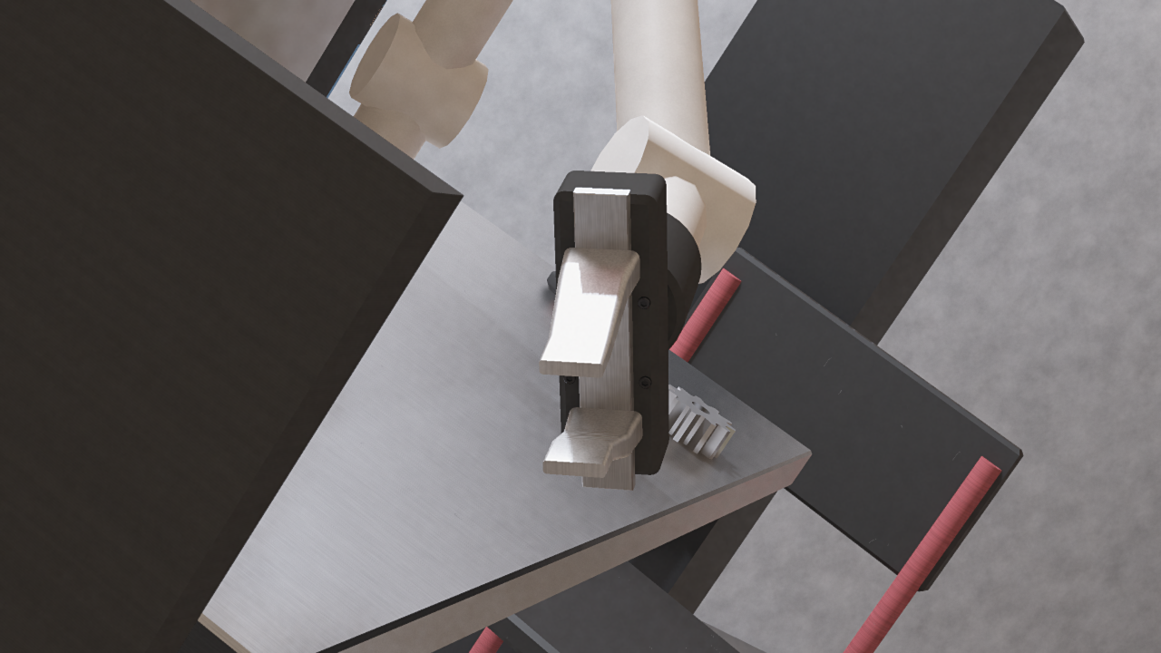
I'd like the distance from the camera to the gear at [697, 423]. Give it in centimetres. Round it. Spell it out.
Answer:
One hundred twenty-two centimetres
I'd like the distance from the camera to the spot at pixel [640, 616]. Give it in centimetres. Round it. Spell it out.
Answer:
Two hundred thirty-four centimetres
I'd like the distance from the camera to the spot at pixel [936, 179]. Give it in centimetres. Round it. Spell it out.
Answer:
Two hundred forty-six centimetres
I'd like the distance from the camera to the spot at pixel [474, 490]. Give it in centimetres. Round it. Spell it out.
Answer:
Ninety-one centimetres
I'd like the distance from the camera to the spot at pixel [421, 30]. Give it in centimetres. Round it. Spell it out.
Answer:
One hundred sixteen centimetres
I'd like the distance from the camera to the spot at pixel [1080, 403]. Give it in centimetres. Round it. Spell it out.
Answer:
Four hundred fifteen centimetres
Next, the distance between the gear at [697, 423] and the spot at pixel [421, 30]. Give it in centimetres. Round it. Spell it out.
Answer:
Twenty-eight centimetres
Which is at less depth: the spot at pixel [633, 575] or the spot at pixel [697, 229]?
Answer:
The spot at pixel [697, 229]
